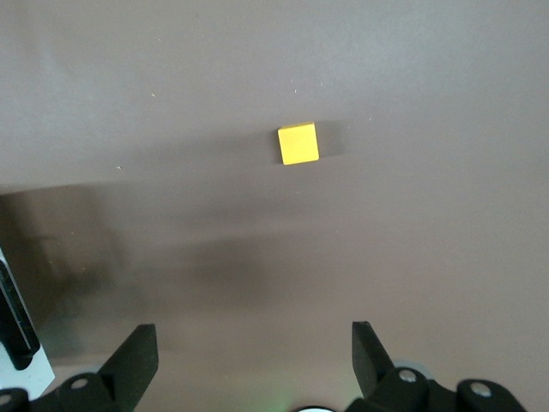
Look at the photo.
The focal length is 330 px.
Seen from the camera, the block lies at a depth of eighteen inches.
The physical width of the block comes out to two inches.
